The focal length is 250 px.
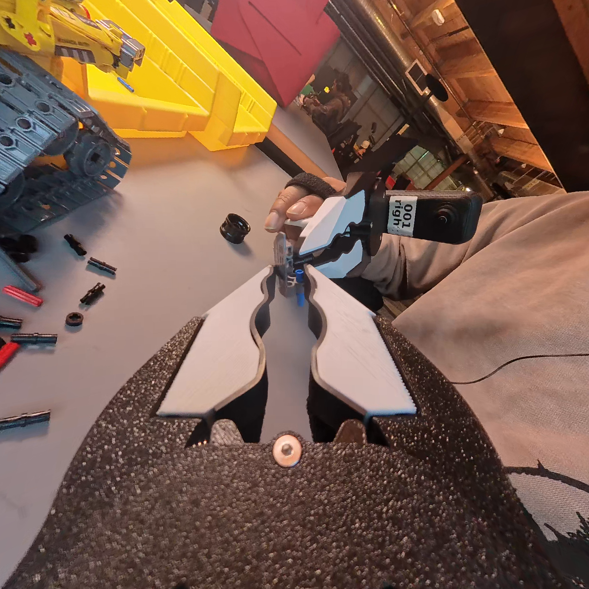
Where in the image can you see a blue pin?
[299,288]

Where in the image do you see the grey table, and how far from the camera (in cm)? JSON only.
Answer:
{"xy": [178, 204], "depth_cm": 26.9}

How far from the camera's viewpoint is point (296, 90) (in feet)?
2.77

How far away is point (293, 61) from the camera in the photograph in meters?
0.79

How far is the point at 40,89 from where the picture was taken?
4.91 inches

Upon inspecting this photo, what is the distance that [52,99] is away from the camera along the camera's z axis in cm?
12.8

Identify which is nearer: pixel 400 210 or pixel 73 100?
pixel 73 100

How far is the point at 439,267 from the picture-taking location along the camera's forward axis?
0.39m

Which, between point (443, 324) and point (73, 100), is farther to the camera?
point (443, 324)

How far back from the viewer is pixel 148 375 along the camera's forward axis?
0.07 meters

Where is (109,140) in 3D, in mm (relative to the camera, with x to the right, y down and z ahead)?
(-142, -118, 190)

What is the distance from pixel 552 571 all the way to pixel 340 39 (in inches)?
263.32

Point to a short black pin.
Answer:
(306, 259)

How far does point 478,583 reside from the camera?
3.7cm

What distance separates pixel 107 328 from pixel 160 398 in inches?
4.54

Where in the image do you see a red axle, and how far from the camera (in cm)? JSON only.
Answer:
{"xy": [22, 295], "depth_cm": 13.0}

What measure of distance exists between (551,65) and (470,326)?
178.41 inches

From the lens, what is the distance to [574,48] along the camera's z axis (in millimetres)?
2593

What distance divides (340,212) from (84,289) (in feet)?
0.58

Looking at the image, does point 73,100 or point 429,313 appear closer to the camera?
point 73,100

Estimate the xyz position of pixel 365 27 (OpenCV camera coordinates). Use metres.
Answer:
(1.289, -4.854, 4.487)

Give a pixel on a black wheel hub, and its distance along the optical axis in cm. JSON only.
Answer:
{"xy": [235, 228], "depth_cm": 28.0}

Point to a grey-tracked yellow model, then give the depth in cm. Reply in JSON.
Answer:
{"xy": [38, 127], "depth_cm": 12.4}
